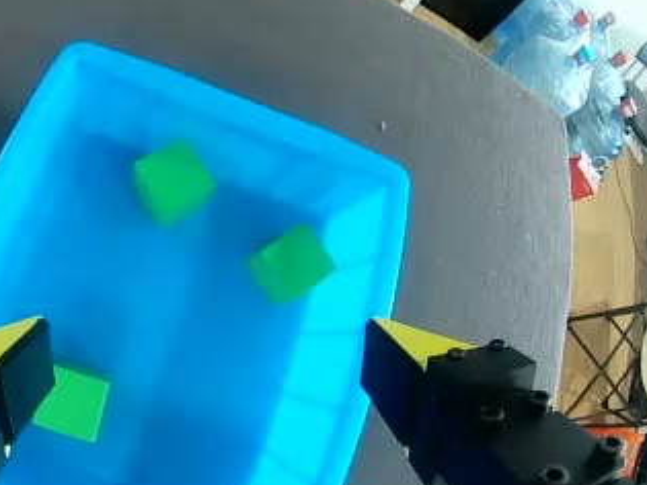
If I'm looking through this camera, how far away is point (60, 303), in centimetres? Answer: 18.5
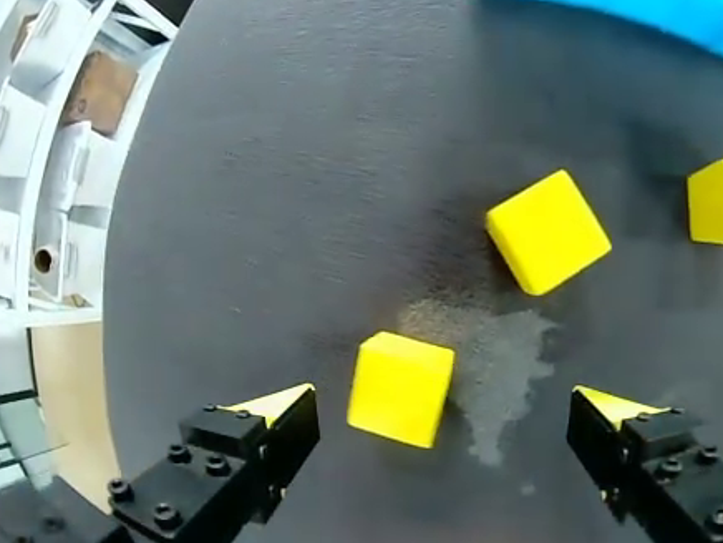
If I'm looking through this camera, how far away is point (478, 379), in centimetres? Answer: 12.8
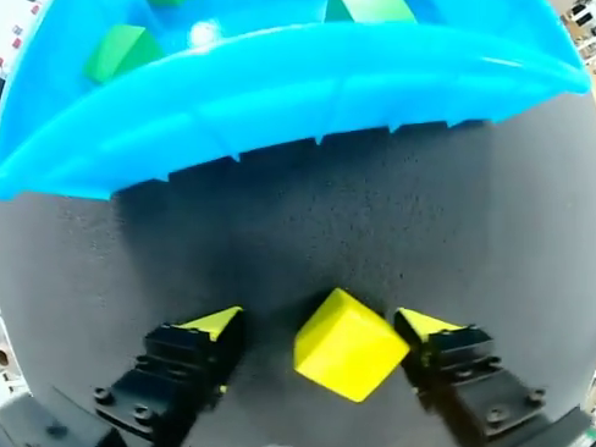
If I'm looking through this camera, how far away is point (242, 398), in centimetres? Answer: 10.8
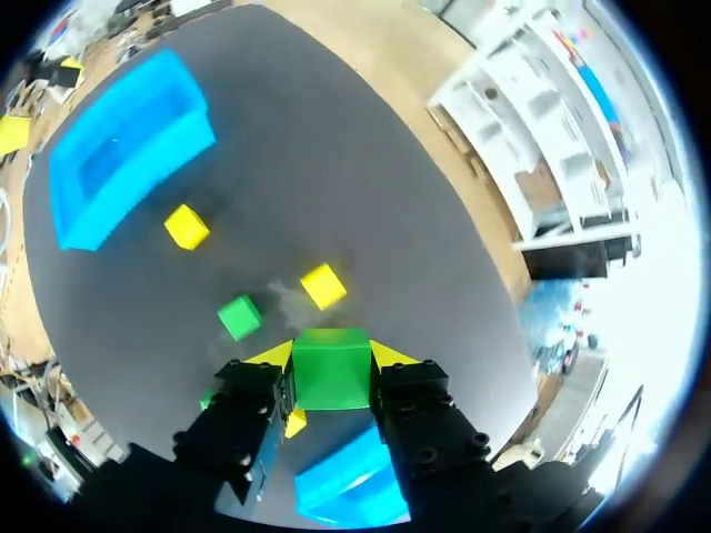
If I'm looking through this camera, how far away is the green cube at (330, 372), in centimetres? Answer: 9.6
